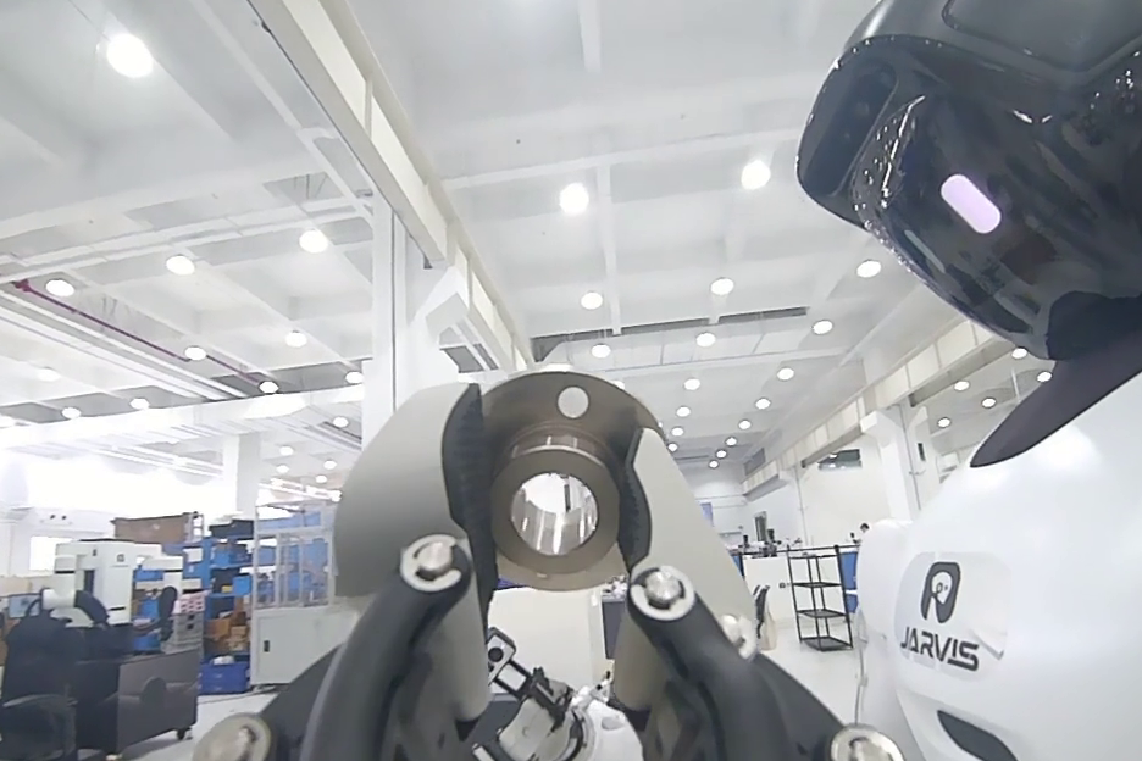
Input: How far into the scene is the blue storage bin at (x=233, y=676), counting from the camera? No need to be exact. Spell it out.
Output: five hundred sixty-one centimetres
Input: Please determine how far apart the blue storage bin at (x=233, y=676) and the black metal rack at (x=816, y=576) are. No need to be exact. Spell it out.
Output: six hundred fourteen centimetres
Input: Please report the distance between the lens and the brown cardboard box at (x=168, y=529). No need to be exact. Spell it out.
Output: five hundred eighty-nine centimetres
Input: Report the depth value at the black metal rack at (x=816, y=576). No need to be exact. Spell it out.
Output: six hundred thirty-five centimetres
